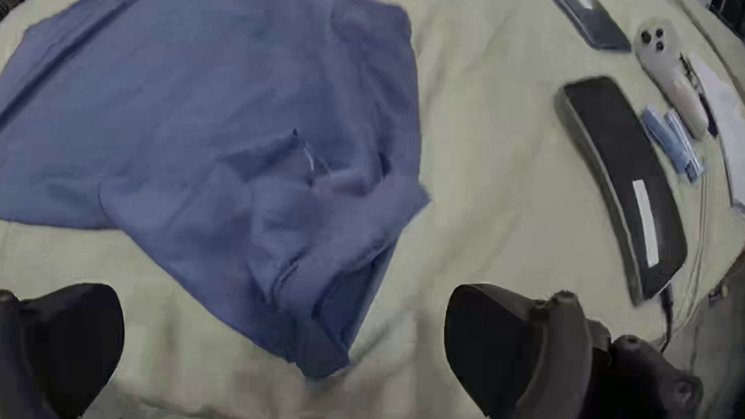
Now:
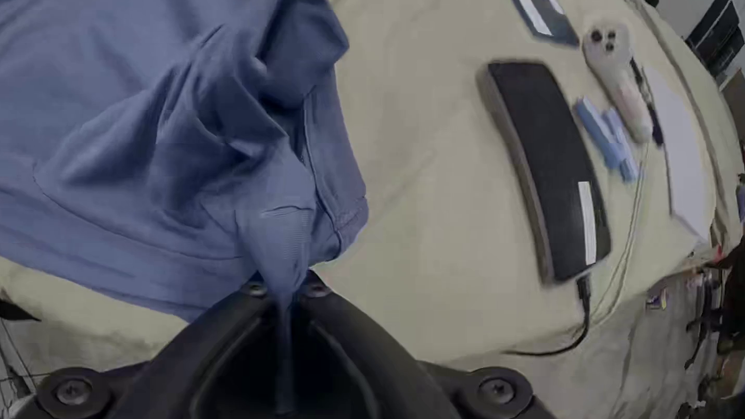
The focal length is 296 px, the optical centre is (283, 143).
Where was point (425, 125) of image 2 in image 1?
[518, 161]
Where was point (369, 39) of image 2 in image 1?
[449, 77]
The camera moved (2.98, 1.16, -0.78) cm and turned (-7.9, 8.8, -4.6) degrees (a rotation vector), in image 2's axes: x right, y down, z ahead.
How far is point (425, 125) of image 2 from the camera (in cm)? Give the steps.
Same point in image 1: (518, 161)
Lens distortion: too large to triangulate
Depth by eye ~ 17.2 cm
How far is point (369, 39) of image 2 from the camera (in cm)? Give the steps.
Same point in image 1: (449, 77)
Lens distortion: too large to triangulate
Depth by eye ~ 20.5 cm
